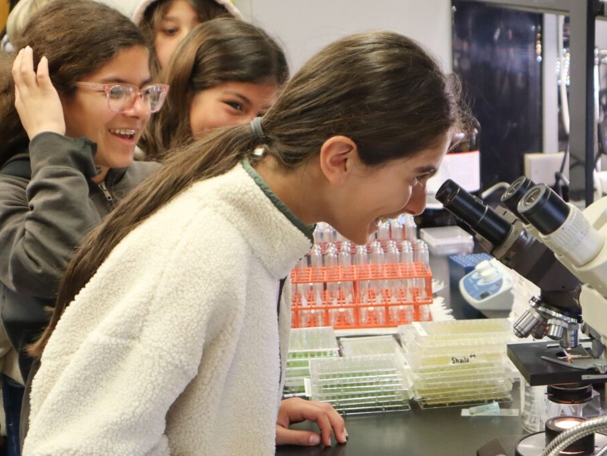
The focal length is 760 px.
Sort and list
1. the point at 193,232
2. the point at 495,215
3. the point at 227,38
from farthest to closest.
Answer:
1. the point at 227,38
2. the point at 495,215
3. the point at 193,232

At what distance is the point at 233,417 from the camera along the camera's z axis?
0.99 metres

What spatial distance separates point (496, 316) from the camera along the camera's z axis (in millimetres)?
2114

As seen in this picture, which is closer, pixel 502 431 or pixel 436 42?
pixel 502 431

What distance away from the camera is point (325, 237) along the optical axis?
2.45 metres

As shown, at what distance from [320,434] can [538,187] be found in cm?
69

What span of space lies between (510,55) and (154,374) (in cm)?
303

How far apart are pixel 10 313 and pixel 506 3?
4.75 ft

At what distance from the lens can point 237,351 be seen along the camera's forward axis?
98cm

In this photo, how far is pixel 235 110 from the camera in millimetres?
1929

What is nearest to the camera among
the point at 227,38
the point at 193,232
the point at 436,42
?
the point at 193,232

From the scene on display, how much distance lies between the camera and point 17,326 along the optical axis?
1412 mm

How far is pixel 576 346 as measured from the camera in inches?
47.6

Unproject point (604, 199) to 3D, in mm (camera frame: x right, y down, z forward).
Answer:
(420, -40, 1061)

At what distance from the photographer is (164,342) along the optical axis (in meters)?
0.88

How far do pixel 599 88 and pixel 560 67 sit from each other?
27 centimetres

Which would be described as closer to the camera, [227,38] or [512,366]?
[512,366]

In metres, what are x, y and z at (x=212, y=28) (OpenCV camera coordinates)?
(-0.24, -0.52, 1.99)

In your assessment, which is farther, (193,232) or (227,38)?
(227,38)

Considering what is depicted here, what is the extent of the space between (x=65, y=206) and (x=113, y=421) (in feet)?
1.99

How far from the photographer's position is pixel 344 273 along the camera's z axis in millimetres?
2173

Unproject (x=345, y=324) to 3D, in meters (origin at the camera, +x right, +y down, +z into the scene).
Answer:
(0.12, 0.27, 2.14)

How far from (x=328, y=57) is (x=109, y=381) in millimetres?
512
